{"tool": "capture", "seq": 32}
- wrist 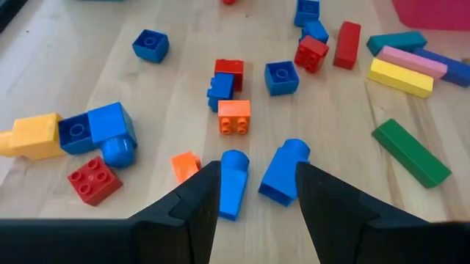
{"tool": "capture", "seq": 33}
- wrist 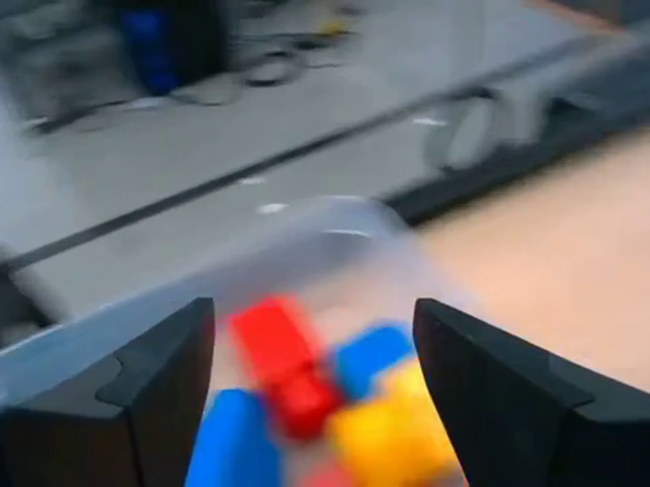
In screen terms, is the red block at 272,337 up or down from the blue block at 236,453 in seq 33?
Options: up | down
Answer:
up
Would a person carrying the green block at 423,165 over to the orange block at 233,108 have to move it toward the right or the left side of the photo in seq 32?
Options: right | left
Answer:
left
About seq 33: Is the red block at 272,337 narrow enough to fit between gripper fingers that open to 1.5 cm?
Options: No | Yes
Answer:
No
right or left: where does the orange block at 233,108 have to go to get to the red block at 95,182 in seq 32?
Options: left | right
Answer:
left
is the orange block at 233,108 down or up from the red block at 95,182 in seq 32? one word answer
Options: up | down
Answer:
up
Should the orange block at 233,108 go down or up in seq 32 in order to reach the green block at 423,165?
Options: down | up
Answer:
down
